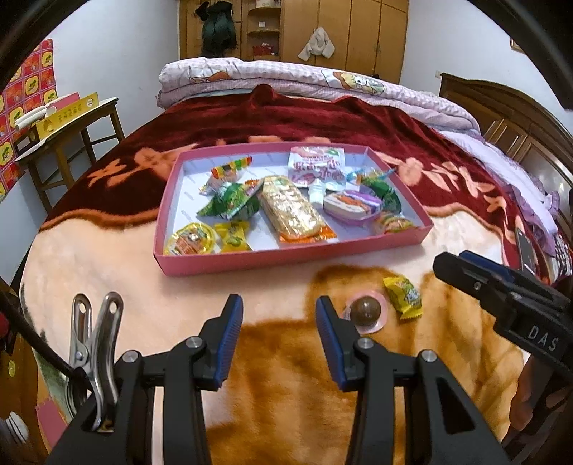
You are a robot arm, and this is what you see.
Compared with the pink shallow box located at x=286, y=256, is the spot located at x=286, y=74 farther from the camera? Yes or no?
yes

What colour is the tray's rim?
The tray's rim is pink.

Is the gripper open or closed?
Open

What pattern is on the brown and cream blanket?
Star-like flower shapes

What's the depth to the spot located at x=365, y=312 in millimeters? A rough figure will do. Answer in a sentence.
The spot located at x=365, y=312 lies at roughly 155 mm from the camera.

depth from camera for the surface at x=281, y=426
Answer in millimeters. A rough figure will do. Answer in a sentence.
By my estimate, the surface at x=281, y=426 is 109 mm from the camera.

